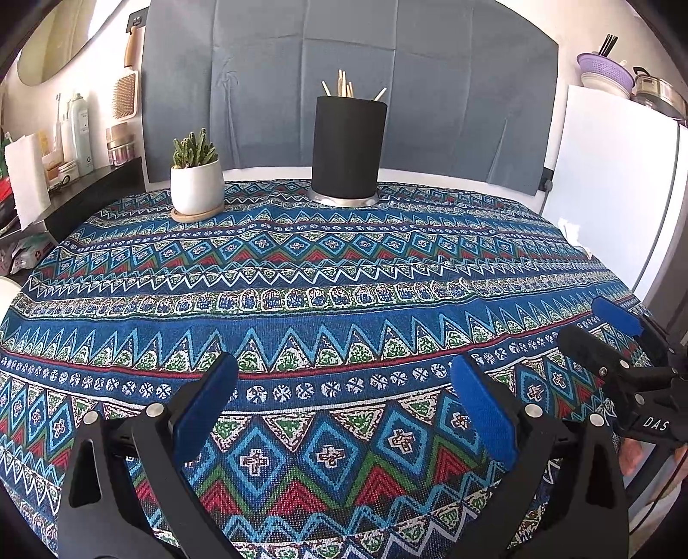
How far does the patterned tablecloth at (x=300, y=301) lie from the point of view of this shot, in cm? It's 20.2 cm away.
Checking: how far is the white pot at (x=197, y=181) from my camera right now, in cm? Somewhere near 28.1 cm.
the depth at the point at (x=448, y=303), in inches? I'd estimate 8.6 in.
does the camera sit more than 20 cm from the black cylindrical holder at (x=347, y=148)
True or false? True
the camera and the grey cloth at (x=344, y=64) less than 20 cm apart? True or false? False
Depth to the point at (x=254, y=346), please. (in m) Roughly 0.164 m from the viewpoint.
